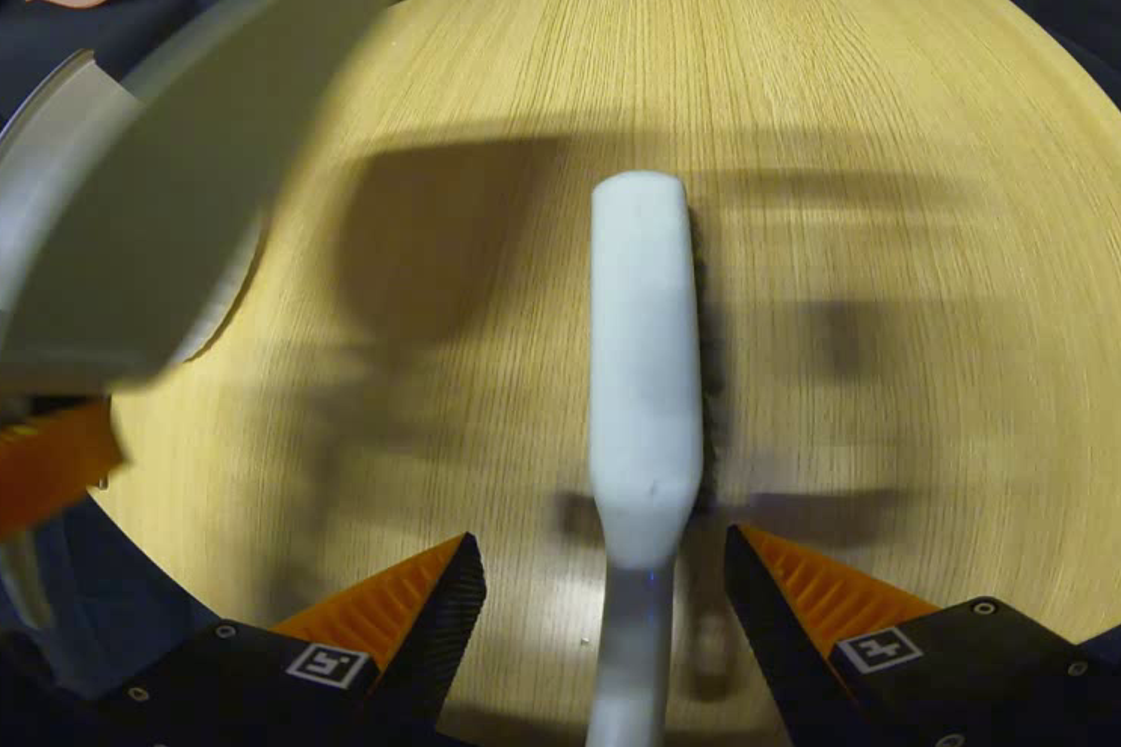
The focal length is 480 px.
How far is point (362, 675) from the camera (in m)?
0.06
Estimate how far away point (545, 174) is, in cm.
23.5
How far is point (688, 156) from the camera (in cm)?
21.4
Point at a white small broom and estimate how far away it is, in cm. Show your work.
Location: (641, 387)
Edges: (591, 496), (697, 498)
Apparent size = sqrt((697 - 591)^2 + (498 - 496)^2) = 106 px
True size ≈ 3.2 cm
Depth = focal length * true size / apparent size = 480 * 3.2 / 106 = 14.5 cm
